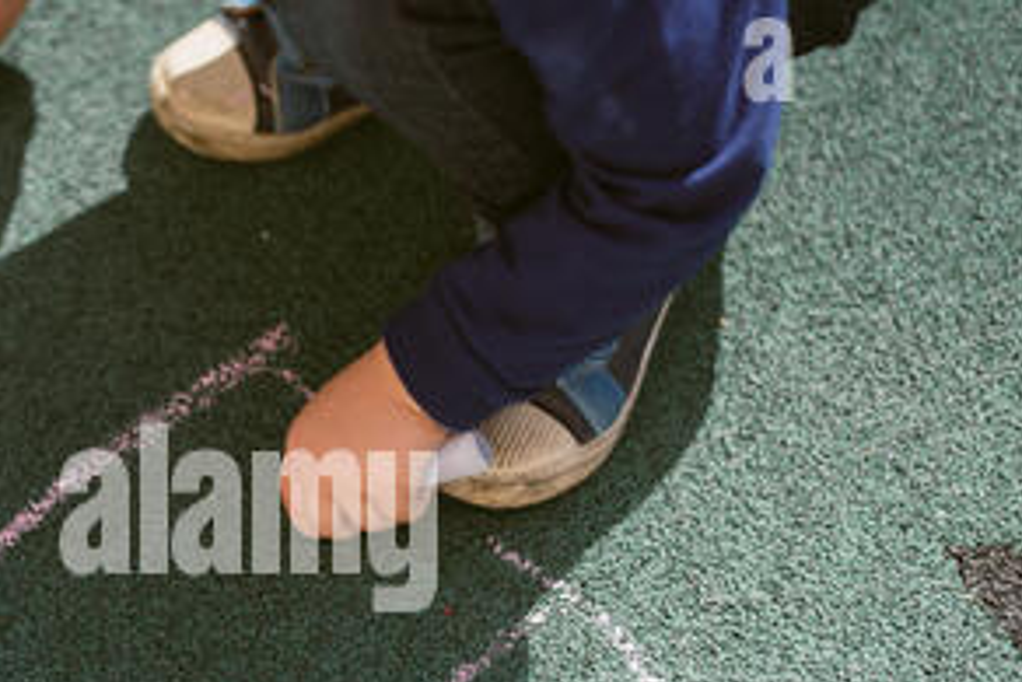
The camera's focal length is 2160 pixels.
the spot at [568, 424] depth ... 1.086 m.
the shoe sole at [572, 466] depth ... 1.089 m.
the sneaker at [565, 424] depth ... 1.086 m.
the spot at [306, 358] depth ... 1.139 m.
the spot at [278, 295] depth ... 1.149 m.
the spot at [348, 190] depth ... 1.167 m.
